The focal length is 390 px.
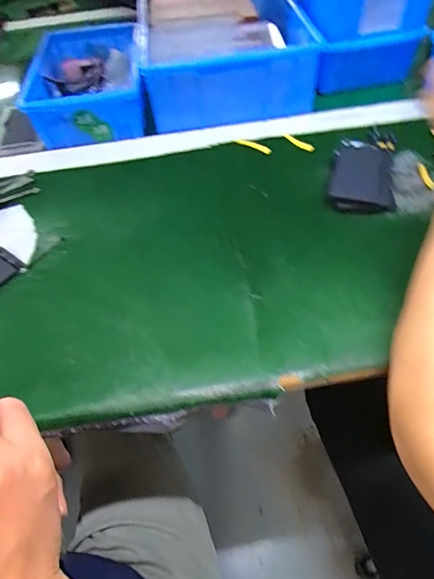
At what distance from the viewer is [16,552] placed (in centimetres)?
13.9

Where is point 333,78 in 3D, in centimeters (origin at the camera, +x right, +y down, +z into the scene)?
(14.8, -27.0, 49.7)

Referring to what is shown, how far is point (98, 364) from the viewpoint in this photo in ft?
0.997

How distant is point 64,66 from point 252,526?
37.25 inches

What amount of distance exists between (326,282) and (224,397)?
0.446 ft

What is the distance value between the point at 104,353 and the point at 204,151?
274mm

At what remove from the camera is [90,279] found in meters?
0.356

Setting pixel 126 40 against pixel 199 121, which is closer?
pixel 199 121

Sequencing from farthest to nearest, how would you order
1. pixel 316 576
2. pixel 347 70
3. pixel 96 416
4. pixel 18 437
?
1. pixel 316 576
2. pixel 347 70
3. pixel 96 416
4. pixel 18 437

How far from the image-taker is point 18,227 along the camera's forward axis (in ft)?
1.300

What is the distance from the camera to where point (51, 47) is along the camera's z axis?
1.754 ft

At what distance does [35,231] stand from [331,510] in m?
0.842

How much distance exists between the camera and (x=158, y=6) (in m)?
0.527

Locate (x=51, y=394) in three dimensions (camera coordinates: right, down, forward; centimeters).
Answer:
(-12.4, 7.9, 29.1)

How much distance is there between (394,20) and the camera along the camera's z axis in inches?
18.29

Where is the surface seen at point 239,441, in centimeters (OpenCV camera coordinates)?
(5.0, 34.7, 88.6)

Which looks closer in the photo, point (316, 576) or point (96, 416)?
point (96, 416)

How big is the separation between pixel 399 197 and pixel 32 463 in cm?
38.4

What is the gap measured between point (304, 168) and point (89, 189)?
0.242 metres

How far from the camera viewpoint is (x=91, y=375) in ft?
0.979

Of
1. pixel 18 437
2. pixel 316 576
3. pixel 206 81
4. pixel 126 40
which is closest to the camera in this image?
pixel 18 437

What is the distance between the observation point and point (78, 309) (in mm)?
336

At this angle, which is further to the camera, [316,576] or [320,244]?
[316,576]
